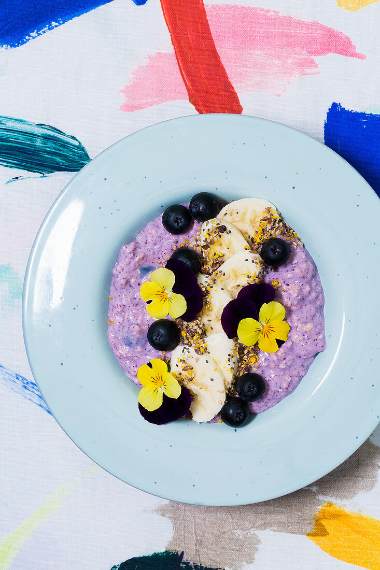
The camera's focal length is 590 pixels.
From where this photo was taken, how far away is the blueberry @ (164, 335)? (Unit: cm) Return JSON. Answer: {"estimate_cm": 32.5}
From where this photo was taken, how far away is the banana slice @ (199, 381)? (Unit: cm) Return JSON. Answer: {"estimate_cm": 33.4}
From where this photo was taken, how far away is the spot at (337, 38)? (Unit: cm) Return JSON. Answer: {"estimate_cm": 37.0}
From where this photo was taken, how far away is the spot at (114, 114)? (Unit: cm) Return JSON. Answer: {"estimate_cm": 37.3}
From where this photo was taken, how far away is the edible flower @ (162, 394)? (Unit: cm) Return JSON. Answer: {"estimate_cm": 32.8}
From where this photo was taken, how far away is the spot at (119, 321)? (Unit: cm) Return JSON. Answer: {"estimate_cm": 34.4}
